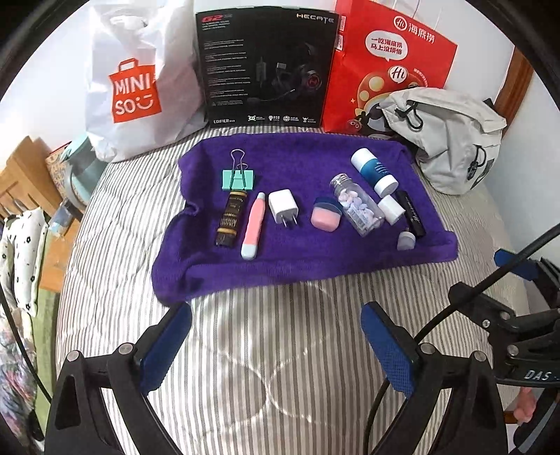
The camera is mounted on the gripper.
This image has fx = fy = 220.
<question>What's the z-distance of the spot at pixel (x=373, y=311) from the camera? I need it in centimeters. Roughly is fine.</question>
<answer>10 cm</answer>
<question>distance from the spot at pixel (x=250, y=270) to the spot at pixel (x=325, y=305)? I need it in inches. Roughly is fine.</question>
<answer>3 in</answer>
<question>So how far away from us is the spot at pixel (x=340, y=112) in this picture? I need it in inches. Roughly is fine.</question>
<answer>12 in</answer>
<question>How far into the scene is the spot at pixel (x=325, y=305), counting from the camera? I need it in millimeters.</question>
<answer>218 mm</answer>
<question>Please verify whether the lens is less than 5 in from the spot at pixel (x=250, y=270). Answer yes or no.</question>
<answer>no</answer>
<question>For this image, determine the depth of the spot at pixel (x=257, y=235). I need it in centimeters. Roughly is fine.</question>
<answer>24 cm</answer>
